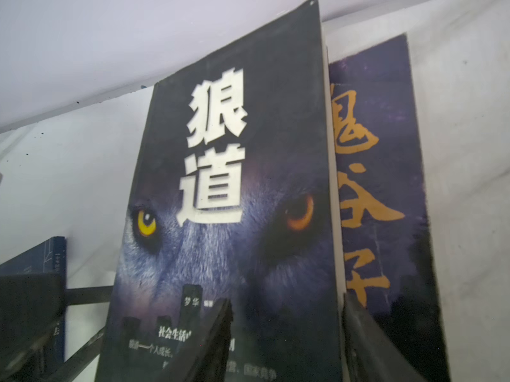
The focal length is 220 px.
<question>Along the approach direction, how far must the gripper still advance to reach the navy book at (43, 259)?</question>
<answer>About 0.087 metres.</answer>
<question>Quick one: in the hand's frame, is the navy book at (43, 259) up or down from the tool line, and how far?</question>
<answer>Go 0.057 metres down.</answer>
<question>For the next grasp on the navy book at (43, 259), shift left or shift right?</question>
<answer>The navy book at (43, 259)? left.</answer>
